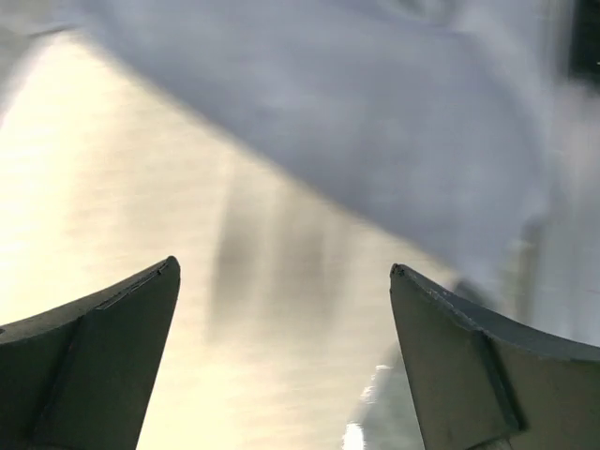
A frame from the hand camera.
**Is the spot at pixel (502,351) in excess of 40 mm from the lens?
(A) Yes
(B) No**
A

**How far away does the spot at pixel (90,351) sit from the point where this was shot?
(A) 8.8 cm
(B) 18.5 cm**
A

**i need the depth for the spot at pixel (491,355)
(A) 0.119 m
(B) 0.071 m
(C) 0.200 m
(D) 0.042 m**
B

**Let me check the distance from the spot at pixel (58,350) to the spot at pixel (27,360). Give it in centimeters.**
0.8 cm.

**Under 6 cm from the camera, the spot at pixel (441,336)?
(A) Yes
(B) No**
B

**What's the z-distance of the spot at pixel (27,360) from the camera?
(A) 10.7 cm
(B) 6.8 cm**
B

